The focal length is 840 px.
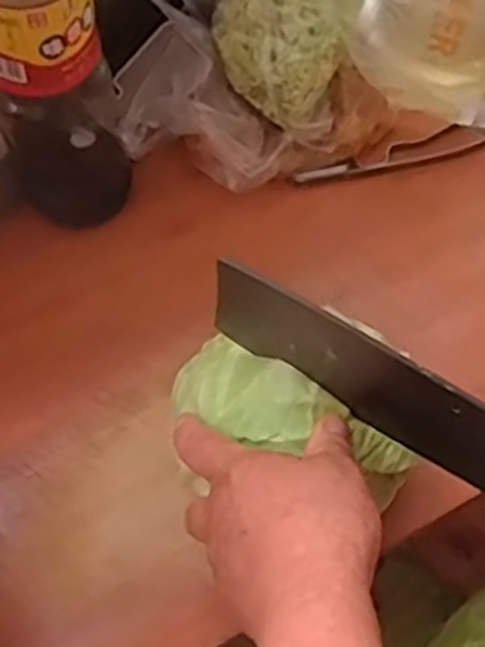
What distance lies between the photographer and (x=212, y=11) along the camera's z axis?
0.644 metres

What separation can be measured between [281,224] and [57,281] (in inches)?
6.50

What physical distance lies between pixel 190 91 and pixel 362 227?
16.2 centimetres

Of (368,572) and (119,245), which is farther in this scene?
(119,245)

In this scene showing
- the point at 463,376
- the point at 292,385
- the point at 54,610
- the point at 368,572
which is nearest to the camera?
the point at 368,572

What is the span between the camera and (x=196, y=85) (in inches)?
24.67

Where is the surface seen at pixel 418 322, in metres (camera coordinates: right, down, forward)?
(0.125, 0.000, 0.593)

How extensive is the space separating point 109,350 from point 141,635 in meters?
0.187

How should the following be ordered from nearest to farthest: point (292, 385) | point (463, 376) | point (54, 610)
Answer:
1. point (292, 385)
2. point (54, 610)
3. point (463, 376)

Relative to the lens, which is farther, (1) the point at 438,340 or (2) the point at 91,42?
(1) the point at 438,340

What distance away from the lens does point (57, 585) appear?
509mm

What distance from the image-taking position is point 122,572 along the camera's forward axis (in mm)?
516

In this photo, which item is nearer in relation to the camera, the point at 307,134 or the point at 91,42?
the point at 91,42

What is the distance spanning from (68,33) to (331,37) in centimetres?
20.7

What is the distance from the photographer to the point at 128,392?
0.562 metres

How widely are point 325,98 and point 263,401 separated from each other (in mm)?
300

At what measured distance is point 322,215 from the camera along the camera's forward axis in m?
0.622

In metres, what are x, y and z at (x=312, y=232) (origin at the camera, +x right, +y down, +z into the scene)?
(0.051, -0.066, 0.612)

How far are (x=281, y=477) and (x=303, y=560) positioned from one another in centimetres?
4.6

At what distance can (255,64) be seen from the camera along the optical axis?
61.2cm

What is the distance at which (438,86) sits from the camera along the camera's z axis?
0.632 meters

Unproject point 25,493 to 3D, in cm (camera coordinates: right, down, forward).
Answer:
(-13.8, 10.9, 53.3)

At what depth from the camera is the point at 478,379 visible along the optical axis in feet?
1.889
